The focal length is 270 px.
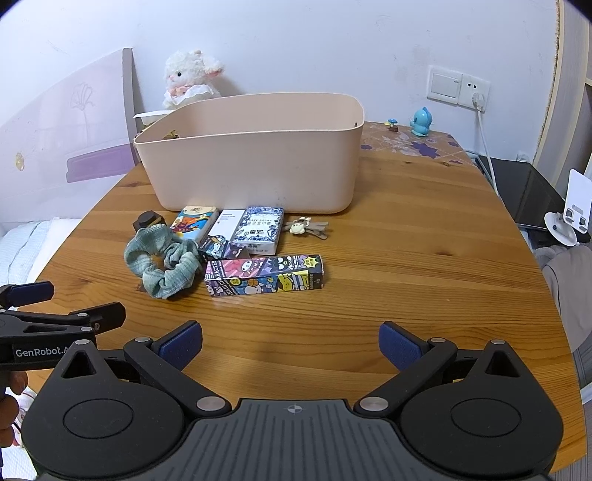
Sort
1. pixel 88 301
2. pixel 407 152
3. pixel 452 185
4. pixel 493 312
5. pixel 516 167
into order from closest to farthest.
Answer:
pixel 493 312
pixel 88 301
pixel 452 185
pixel 407 152
pixel 516 167

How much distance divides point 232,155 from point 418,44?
1.842 ft

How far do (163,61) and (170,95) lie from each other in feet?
0.56

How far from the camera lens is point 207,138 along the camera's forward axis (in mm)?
269

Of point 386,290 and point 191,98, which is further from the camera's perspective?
point 191,98

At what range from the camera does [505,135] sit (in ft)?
1.80

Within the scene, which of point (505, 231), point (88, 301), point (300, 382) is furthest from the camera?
point (505, 231)

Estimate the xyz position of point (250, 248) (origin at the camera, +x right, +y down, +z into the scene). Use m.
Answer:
(-0.045, -0.012, 0.300)

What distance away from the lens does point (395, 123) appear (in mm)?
567

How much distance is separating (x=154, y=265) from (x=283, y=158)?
179 mm

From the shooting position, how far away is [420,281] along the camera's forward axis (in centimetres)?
27.0

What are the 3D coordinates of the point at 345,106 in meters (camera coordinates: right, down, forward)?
(0.085, -0.249, 0.393)

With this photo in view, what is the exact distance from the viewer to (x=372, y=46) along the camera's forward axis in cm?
48.6

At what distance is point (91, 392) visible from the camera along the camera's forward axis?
51 millimetres

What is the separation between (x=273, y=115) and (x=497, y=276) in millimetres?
422

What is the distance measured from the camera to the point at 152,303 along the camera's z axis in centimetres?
26.7

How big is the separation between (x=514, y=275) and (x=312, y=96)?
403 millimetres

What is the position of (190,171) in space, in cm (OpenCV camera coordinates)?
(-12.3, -10.7, 30.6)

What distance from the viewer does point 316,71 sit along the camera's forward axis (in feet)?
1.83

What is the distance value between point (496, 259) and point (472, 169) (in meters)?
0.27

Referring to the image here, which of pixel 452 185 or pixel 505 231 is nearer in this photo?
pixel 505 231

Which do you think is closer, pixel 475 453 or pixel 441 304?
pixel 475 453

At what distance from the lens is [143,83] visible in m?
0.60
